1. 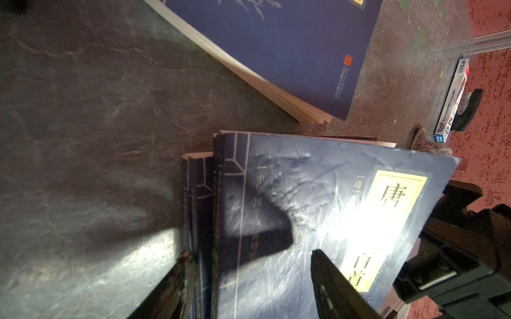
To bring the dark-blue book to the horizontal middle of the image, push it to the left.
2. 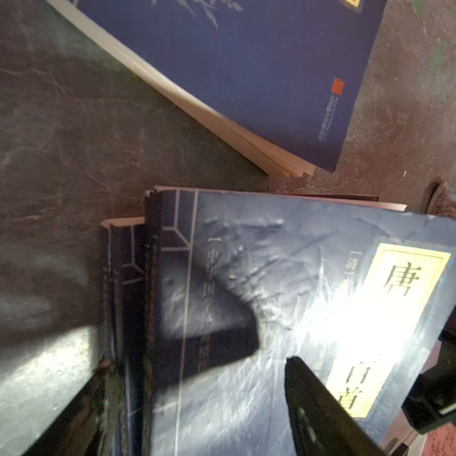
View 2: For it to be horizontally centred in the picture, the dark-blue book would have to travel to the left.
